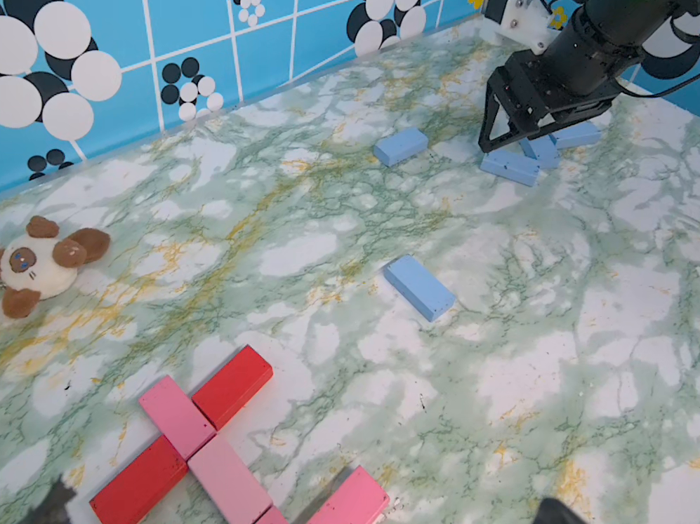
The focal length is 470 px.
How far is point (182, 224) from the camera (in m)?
0.504
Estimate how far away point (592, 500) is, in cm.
33.1
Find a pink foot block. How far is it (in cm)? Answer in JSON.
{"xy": [357, 504], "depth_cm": 31.8}
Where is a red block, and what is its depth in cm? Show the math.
Pixel: (225, 393)
Endpoints: (204, 414), (261, 357)
Size in the image = √((261 − 204)² + (414 − 357)²) = 81 px
Actual size ≈ 6.0 cm
Depth = focal length × actual size ÷ size in the image = 470 × 6.0 ÷ 81 = 34.8 cm
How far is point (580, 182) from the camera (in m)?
0.537
